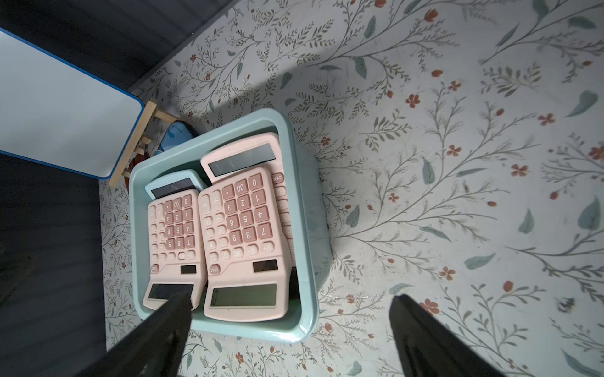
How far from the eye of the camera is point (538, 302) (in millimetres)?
229

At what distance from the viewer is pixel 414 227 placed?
0.29 metres

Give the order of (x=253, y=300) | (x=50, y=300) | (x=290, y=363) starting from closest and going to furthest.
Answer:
(x=253, y=300)
(x=290, y=363)
(x=50, y=300)

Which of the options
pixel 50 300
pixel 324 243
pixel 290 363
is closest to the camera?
pixel 324 243

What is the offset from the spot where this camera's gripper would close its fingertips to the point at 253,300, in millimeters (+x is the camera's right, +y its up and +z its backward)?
(-43, -66, -133)

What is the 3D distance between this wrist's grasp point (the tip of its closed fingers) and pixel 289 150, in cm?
14.2

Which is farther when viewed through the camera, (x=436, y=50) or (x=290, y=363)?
(x=290, y=363)

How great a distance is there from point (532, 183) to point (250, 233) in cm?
32.2

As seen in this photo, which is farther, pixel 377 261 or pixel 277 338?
pixel 377 261

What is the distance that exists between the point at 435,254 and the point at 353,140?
0.603 ft

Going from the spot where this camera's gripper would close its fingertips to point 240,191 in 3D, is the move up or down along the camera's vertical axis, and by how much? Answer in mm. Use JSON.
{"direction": "up", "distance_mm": 43}

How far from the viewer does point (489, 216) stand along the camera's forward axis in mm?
252

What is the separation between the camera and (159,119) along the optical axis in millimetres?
554

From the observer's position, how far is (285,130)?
0.21 m

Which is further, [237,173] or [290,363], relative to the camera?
[290,363]

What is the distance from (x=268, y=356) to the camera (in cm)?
37.6

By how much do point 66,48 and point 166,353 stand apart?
0.74 m

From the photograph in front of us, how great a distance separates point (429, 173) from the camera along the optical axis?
0.28 m

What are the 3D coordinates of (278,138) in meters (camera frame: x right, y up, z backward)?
(-0.016, 0.047, -0.228)

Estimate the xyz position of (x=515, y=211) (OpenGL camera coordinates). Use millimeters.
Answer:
(255, -29, -242)

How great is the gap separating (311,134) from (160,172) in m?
0.25

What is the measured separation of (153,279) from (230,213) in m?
0.18

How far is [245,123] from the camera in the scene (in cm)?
23.4

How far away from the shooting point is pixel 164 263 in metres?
0.32

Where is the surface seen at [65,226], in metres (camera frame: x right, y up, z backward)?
(-0.663, -0.116, -0.618)

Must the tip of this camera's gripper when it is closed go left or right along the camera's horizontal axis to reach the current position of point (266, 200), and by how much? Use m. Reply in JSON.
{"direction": "left", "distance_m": 0.030}

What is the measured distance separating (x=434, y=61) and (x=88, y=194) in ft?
3.12
